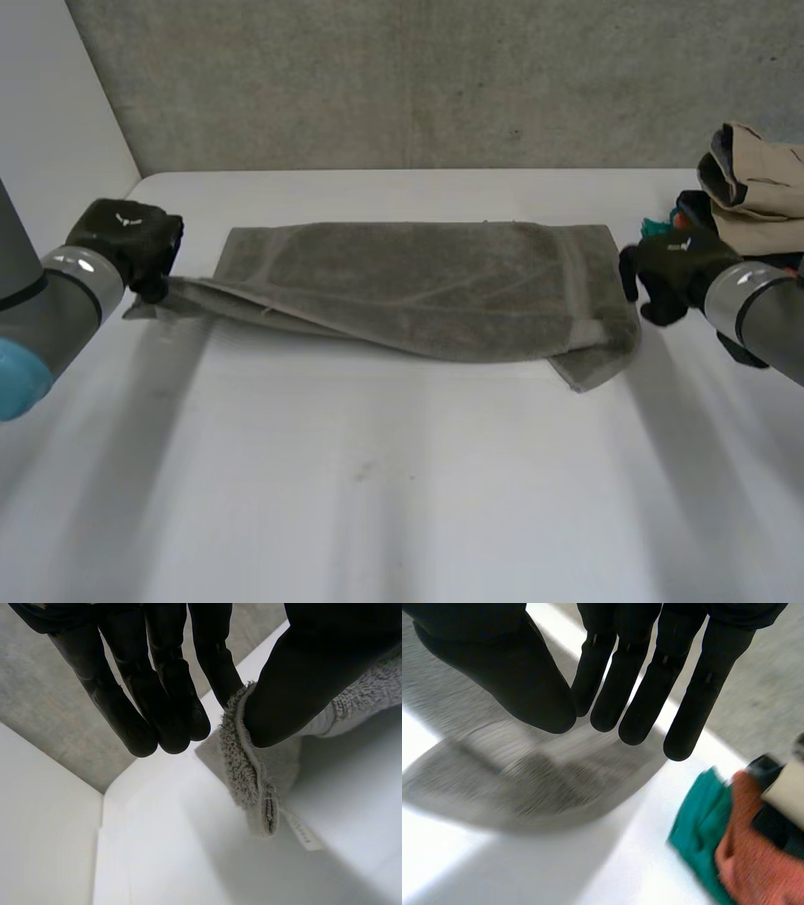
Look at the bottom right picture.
In the actual world, the towel located at 528,785 is how far from the spot at 756,859?
Options: 0.021 metres | 0.187 metres | 0.044 metres | 0.091 metres
-> 0.187 metres
For this image, determine the depth of the spot at 551,845.
Options: 0.188 metres | 0.120 metres | 0.077 metres
-> 0.188 metres
Check: the towel located at 528,785 nearer than 0.3 metres to camera?
Options: No | Yes
-> Yes
what depth is the spot at 756,859 at
Options: 0.097 metres | 0.185 metres
-> 0.185 metres
What's the camera depth reading for the spot at 748,727?
Options: 0.541 metres | 0.287 metres | 1.915 metres | 1.017 metres
-> 0.541 metres
Given the spot at 614,828 and the spot at 662,797, return the one closer to the camera.
Options: the spot at 614,828 | the spot at 662,797
-> the spot at 614,828
How far is the spot at 548,778 from where the picture was taken?
Options: 0.221 metres | 0.050 metres | 0.134 metres | 0.082 metres
-> 0.221 metres
